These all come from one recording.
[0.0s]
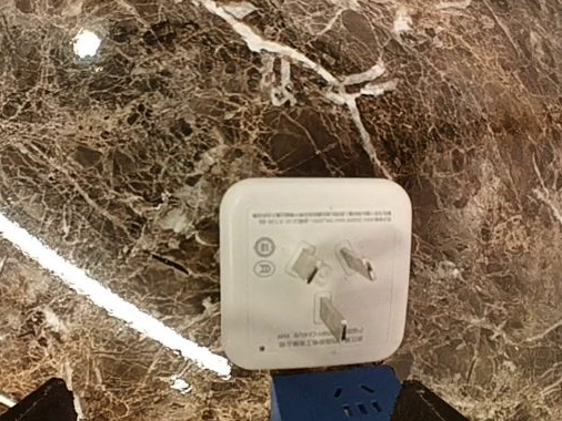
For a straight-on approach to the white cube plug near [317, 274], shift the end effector 2.3 cm to the right and 2.8 cm up.
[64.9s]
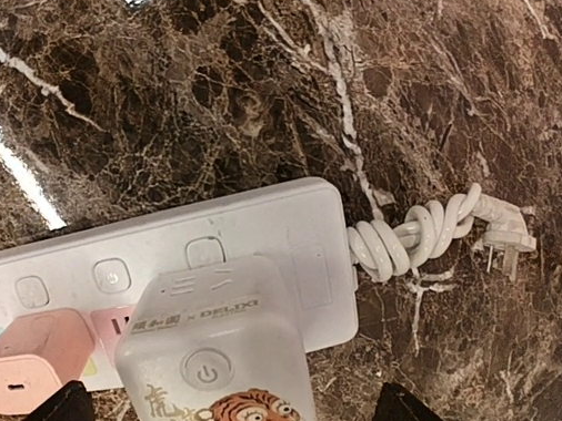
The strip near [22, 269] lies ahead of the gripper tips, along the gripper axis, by 6.6 cm.
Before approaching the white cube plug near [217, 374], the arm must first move 0.5 cm to the left and 0.1 cm up.
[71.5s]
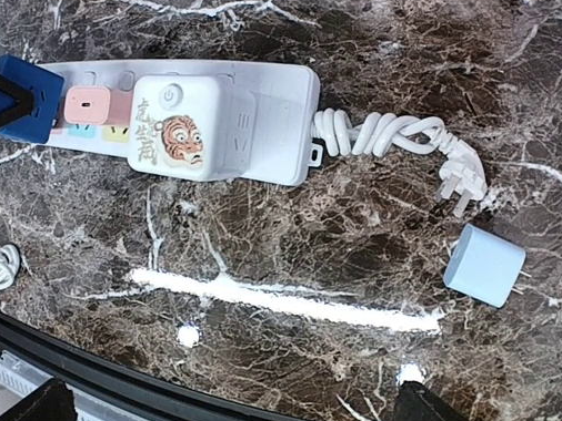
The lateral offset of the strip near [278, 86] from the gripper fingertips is 2.7 cm to the right.
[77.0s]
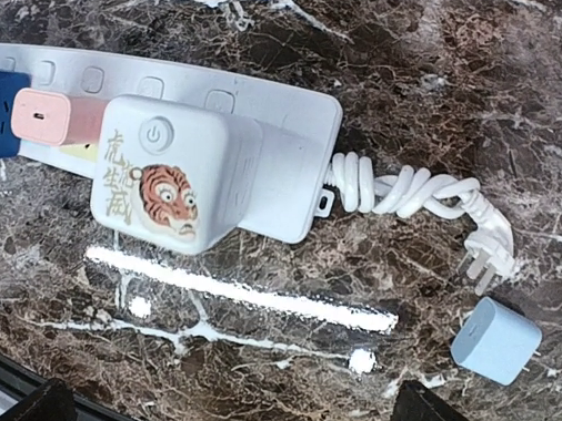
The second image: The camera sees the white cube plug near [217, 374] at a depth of 10.2 cm.
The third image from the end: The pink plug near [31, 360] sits 11.9 cm from the camera.
